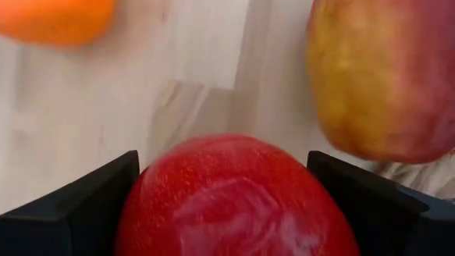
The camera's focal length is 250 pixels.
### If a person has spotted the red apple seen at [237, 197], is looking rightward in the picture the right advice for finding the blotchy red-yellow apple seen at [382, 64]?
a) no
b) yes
b)

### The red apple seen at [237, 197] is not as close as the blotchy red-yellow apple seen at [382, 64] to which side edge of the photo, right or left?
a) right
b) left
a)

